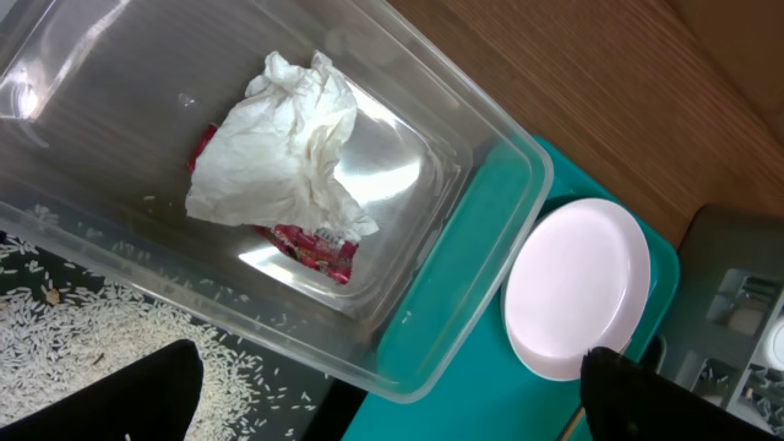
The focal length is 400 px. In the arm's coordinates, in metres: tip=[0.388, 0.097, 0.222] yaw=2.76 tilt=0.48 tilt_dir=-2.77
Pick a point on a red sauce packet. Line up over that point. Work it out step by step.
Red sauce packet: pixel (320, 250)
Spot straight below the gripper: (295, 235)
Gap right in the image ≈ 0.017 m
Gap up in the image ≈ -0.011 m
Image right, in the arm's axes = (cos(yaw), sin(yaw)) = (cos(2.76), sin(2.76)) = (-0.928, 0.372)
Image up, in the arm's axes = (-sin(yaw), cos(yaw)) = (-0.372, -0.928)
Move = gap right × image right + gap up × image up = 0.017 × (-0.928, 0.372) + (-0.011) × (-0.372, -0.928) = (-0.012, 0.017) m
Goal = tip + move = (0.388, 0.097) + (-0.012, 0.017) = (0.376, 0.114) m
Length of the move = √((-0.012)² + 0.017²) = 0.021 m
Lined up before the move (within 0.02 m)? 0.021 ≥ 0.02, so no
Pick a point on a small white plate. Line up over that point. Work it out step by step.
Small white plate: pixel (576, 288)
Spot straight below the gripper: (295, 235)
Gap right in the image ≈ 0.292 m
Gap up in the image ≈ -0.077 m
Image right, in the arm's axes = (cos(yaw), sin(yaw)) = (cos(2.76), sin(2.76)) = (-0.928, 0.372)
Image up, in the arm's axes = (-sin(yaw), cos(yaw)) = (-0.372, -0.928)
Move = gap right × image right + gap up × image up = 0.292 × (-0.928, 0.372) + (-0.077) × (-0.372, -0.928) = (-0.242, 0.180) m
Goal = tip + move = (0.388, 0.097) + (-0.242, 0.180) = (0.146, 0.277) m
Length of the move = √((-0.242)² + 0.180²) = 0.302 m
Lined up before the move (within 0.02 m)? 0.302 ≥ 0.02, so no
